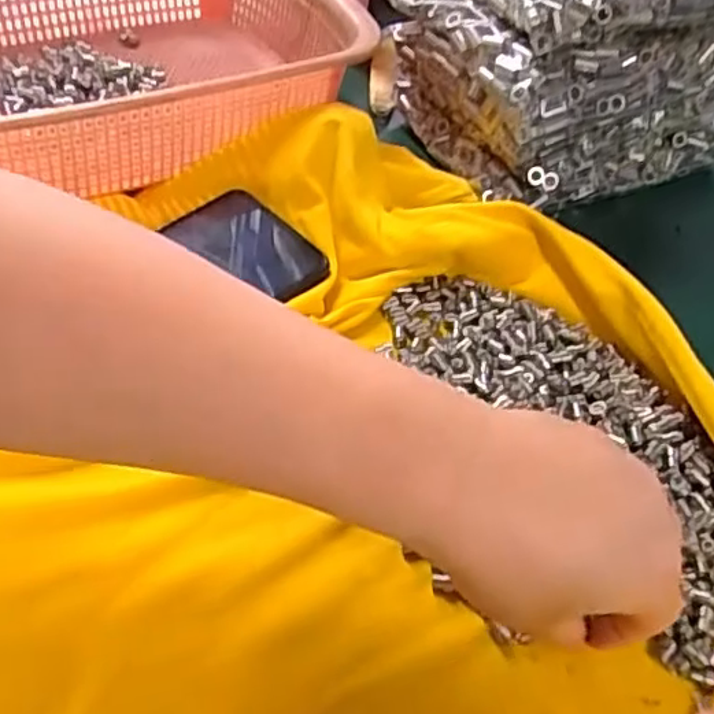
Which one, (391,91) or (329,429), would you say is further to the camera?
(391,91)

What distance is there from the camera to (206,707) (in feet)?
0.890

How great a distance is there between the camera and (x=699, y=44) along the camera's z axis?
0.463 metres

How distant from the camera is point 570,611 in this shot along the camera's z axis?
9.88 inches

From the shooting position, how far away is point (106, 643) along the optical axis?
0.927 ft

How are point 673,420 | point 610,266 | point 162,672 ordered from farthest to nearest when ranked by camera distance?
1. point 610,266
2. point 673,420
3. point 162,672

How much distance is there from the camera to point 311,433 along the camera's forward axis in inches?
8.62

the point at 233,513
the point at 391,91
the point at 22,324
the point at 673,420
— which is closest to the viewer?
the point at 22,324

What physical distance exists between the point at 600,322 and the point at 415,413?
23.6cm

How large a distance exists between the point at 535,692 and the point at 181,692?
130mm

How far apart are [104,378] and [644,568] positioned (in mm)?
173

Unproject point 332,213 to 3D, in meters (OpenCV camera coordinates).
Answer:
(-0.013, -0.078, 0.431)

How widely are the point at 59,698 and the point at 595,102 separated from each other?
38.1cm

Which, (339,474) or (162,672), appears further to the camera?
(162,672)

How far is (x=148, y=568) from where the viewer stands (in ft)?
1.009

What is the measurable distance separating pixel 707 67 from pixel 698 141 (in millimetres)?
84

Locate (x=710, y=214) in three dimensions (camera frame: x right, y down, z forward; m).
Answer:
(0.254, -0.102, 0.567)

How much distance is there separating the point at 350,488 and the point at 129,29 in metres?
0.476

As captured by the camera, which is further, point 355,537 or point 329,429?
point 355,537

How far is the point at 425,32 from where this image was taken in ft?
1.620

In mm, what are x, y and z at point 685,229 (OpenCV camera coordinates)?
(236, -91, 566)

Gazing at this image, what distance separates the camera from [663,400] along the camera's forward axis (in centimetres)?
39.5

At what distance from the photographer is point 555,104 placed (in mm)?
421
